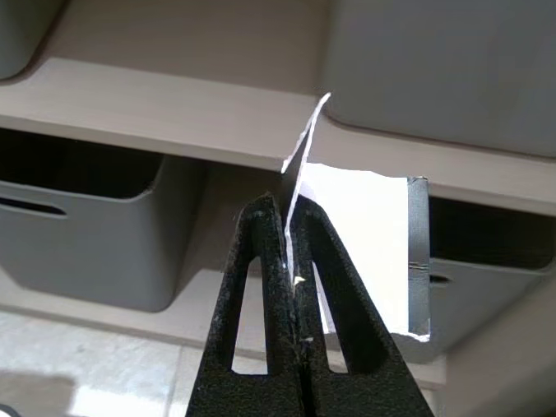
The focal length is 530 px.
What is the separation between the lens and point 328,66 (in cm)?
36.6

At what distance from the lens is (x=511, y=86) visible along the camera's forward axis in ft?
1.131

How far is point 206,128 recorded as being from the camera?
0.399 meters

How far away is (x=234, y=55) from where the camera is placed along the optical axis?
0.442 meters

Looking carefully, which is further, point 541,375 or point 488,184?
point 541,375

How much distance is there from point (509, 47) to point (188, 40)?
0.815 feet

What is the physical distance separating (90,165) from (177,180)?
0.240 metres

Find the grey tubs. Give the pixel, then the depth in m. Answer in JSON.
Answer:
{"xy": [38, 220], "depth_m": 0.540}

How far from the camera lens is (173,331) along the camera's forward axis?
2.417ft

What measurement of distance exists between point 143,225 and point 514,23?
36.8 cm

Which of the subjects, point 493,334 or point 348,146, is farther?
point 493,334

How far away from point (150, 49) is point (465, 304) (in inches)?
15.63

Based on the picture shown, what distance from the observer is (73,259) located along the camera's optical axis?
0.614 m

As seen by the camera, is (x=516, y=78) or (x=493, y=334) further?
(x=493, y=334)

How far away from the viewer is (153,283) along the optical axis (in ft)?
2.138

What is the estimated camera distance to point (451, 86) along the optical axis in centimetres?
35.1

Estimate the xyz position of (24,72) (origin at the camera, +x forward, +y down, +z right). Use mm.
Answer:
(412, -108, -202)

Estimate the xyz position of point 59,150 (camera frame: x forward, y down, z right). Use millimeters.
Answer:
(745, -82, -314)
